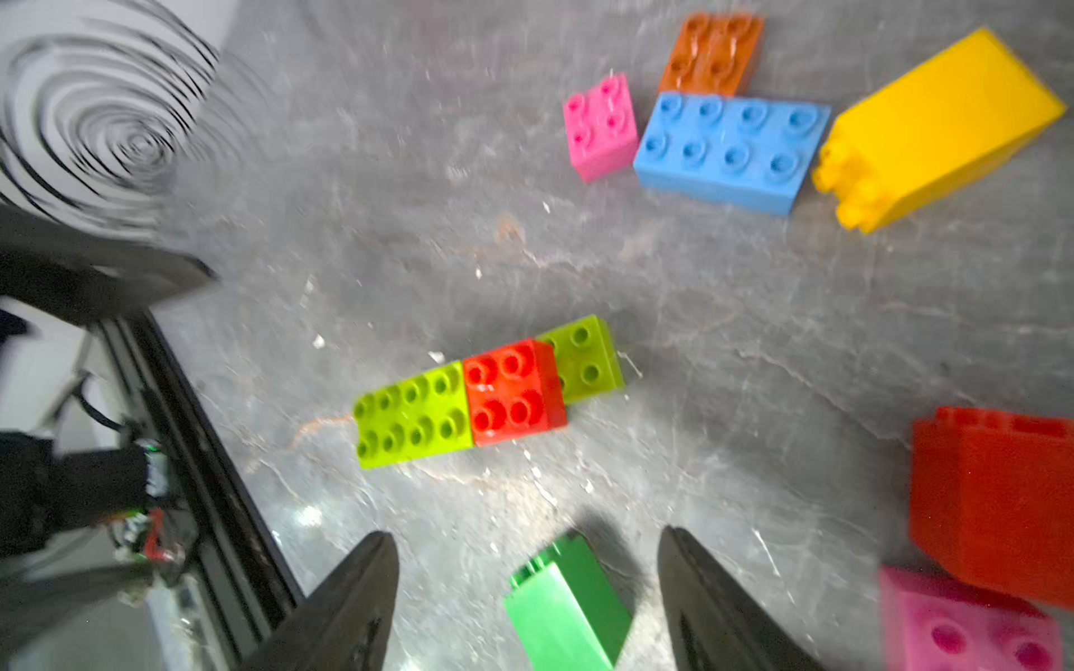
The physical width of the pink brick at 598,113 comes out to 1.2 inches.
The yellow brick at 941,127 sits 4.3 inches from the camera.
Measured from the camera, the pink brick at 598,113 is 6.9 inches away.
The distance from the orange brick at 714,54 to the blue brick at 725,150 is 1.7 inches.
